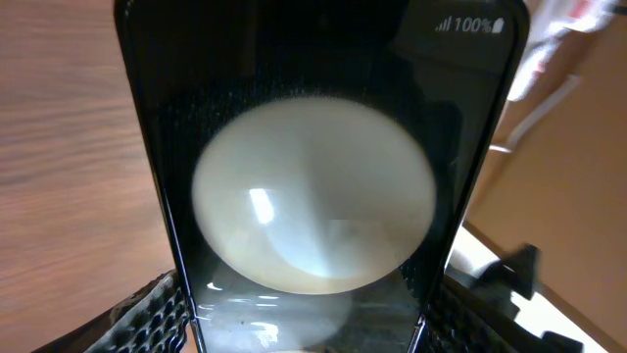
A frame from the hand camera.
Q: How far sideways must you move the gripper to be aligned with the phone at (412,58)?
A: Right 0.020 m
